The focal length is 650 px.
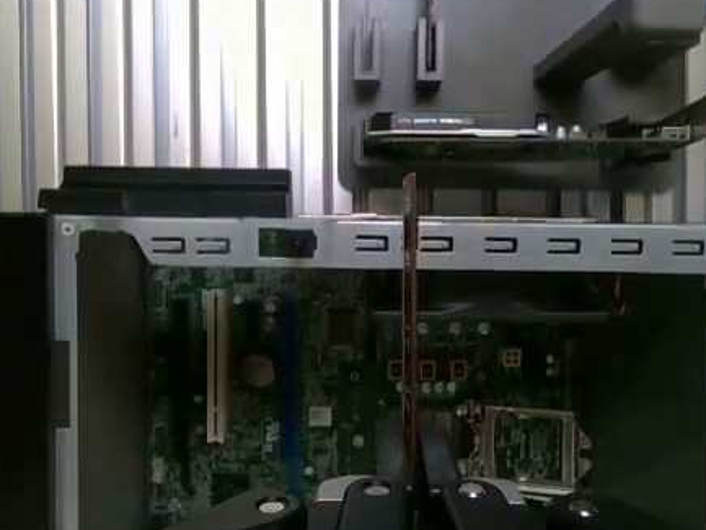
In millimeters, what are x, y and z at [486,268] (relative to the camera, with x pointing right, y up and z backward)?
(46, -1, -220)

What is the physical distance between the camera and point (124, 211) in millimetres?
233

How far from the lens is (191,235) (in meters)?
0.22

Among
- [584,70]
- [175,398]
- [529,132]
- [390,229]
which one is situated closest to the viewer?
[390,229]

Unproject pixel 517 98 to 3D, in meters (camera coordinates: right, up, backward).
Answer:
(0.098, 0.099, -0.378)

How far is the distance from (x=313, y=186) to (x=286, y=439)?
15.0 centimetres

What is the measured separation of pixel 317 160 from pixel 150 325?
13.8 centimetres

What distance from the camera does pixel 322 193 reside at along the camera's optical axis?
0.39m

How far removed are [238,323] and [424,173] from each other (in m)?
0.14

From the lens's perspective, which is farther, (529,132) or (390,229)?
(529,132)

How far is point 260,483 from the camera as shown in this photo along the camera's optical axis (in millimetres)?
384

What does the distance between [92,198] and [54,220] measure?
16 millimetres

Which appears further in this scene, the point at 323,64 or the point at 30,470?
the point at 323,64

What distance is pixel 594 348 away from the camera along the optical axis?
360 millimetres

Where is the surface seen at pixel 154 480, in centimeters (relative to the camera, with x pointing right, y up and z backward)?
(-11.6, -12.5, -37.9)

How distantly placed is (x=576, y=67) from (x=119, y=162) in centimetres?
26.6

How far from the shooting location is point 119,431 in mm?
314

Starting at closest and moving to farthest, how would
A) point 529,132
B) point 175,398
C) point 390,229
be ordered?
point 390,229 < point 529,132 < point 175,398

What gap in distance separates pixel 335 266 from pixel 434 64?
18.7 centimetres

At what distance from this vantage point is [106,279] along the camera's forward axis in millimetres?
306

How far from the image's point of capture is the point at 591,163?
390mm

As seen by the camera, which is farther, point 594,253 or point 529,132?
point 529,132

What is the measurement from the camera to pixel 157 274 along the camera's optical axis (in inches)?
14.80
